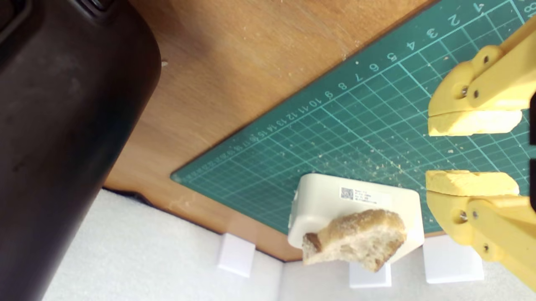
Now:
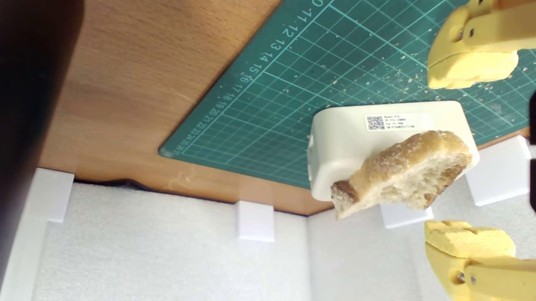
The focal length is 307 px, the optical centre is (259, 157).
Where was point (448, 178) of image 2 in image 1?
[391, 249]
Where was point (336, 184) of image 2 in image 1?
[306, 235]
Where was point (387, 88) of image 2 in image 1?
[360, 169]
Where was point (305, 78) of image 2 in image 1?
[298, 148]
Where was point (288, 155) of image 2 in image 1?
[276, 202]
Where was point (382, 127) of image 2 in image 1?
[351, 197]
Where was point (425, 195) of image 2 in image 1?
[376, 259]
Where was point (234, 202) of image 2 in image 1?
[222, 233]
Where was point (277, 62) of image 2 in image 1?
[279, 133]
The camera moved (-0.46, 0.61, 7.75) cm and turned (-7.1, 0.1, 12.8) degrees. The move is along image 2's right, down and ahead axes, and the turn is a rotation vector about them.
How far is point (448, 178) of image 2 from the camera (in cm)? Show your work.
Match in image 1: (391, 249)
Lens distortion: small
Without the rotation = (391, 249) rotated by (7.1, -0.1, -12.8) degrees = (400, 179)
Parallax in x = 400 - 448 = -48 px
Pixels from centre = 400 - 259 = 141 px
Depth = (focal length · move right - pixels from centre · move ahead) / parallax = (307 · (-0.46) - 141 · 7.75) / (-48) = (-141.22 - 1092.75) / (-48) = -1233.97 / (-48) = 25.7 cm
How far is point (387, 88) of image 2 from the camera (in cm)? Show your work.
Match in image 1: (360, 169)
Lens distortion: small
Without the rotation = (360, 169) rotated by (7.1, -0.1, -12.8) degrees = (356, 108)
Parallax in x = 356 - 387 = -31 px
Pixels from centre = 356 - 259 = 97 px
Depth = (focal length · move right - pixels from centre · move ahead) / parallax = (307 · (-0.46) - 97 · 7.75) / (-31) = (-141.22 - 751.75) / (-31) = -892.97 / (-31) = 28.8 cm
